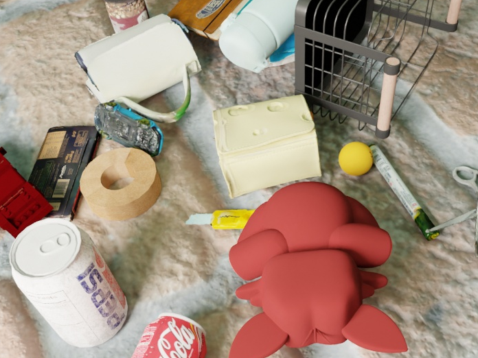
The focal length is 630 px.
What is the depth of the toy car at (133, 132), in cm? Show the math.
Edges: (94, 112), (162, 143)
Physical size ≈ 9.6 cm
Size in the image = √((162 − 94)² + (143 − 112)²) = 75 px
Distance = focal length × physical size ÷ size in the image = 630 × 9.6 ÷ 75 = 80.6 cm
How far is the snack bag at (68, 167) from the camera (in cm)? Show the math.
Edges: (81, 125), (50, 216)
Physical size ≈ 12.1 cm
Size in the image = √((81 − 50)² + (216 − 125)²) = 96 px
Distance = focal length × physical size ÷ size in the image = 630 × 12.1 ÷ 96 = 79.4 cm
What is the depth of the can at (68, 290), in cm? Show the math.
Edges: (30, 224), (104, 342)
Physical size ≈ 13.8 cm
Size in the image = √((104 − 30)² + (342 − 224)²) = 139 px
Distance = focal length × physical size ÷ size in the image = 630 × 13.8 ÷ 139 = 62.5 cm
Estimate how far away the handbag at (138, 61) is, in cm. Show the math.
Edges: (90, 93), (193, 48)
Physical size ≈ 15.1 cm
Size in the image = √((193 − 90)² + (93 − 48)²) = 112 px
Distance = focal length × physical size ÷ size in the image = 630 × 15.1 ÷ 112 = 84.9 cm
